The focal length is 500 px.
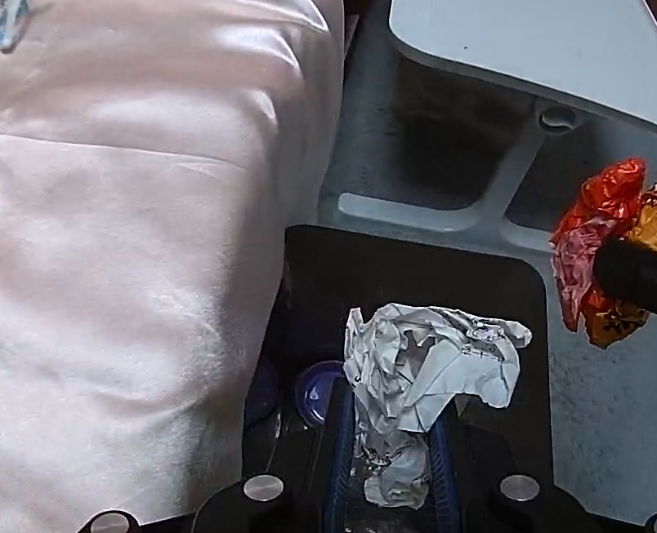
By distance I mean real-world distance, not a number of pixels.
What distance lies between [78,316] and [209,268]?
0.043 meters

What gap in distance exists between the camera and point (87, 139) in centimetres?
16.3

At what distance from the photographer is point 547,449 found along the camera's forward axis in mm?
282

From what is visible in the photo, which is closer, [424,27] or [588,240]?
[588,240]

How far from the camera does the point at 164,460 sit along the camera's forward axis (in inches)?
4.83

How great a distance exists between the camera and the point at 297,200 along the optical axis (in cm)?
27.3

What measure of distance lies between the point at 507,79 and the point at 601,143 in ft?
1.464

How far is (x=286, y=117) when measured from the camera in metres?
0.187

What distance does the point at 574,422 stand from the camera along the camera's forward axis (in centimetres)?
52.6

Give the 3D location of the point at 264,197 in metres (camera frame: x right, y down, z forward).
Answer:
(-0.023, -0.025, 0.177)

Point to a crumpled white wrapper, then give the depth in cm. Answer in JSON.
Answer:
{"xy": [424, 361], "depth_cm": 11.6}

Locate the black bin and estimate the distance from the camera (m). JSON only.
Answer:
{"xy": [522, 296], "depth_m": 0.334}

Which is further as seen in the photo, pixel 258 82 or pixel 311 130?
pixel 311 130

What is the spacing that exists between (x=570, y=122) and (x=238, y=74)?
14.32 inches

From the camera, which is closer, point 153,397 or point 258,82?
point 153,397

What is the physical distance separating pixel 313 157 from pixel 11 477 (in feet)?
0.676

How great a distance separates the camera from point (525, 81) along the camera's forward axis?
0.391 m

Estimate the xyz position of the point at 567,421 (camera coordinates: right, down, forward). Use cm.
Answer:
(27.8, 18.5, 52.5)

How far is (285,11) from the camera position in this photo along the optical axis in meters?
0.201
